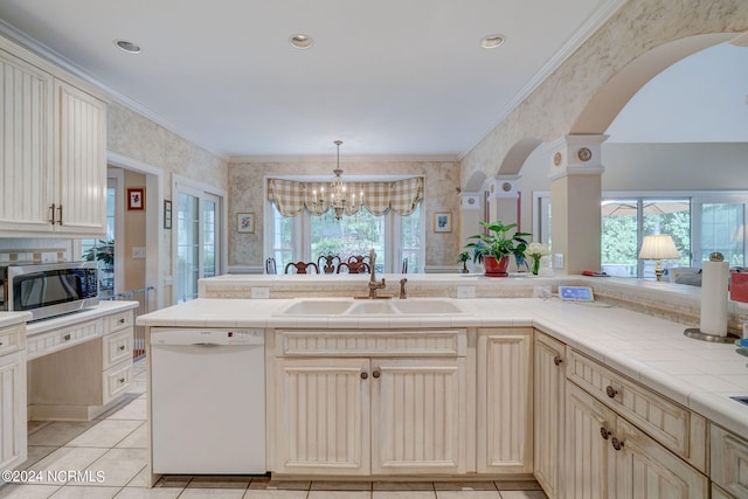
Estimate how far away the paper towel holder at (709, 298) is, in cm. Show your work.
Edges: (720, 252), (695, 339)
Real size ~ 34.1 cm
Size in the image = sqrt((720 - 695)**2 + (339 - 252)**2) = 91 px
Focal length ~ 360 px
Depth = focal length * real size / size in the image = 360 * 34.1 / 91 = 134.9 cm
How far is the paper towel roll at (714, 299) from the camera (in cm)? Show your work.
Edges: (715, 261), (713, 335)
Real size ~ 28.1 cm
Size in the image = sqrt((715 - 713)**2 + (335 - 261)**2) = 74 px
Depth = focal length * real size / size in the image = 360 * 28.1 / 74 = 136.7 cm
